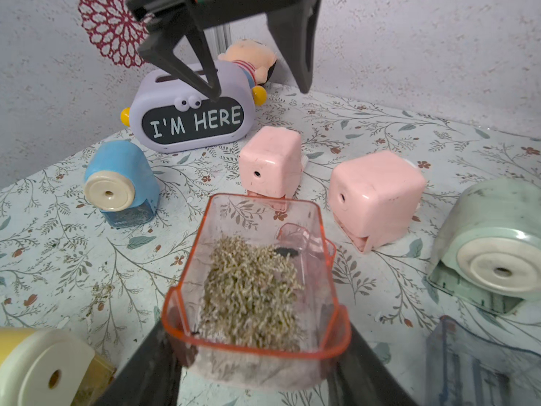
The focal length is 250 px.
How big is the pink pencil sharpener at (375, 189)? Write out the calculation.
Physical span: about 8.6 cm
Endpoints: (362, 156), (396, 239)
Apparent span = sqrt((396 - 362)^2 + (239 - 156)^2) = 90 px
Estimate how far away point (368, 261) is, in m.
0.25
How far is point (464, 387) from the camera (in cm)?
16.8
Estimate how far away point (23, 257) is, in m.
0.29
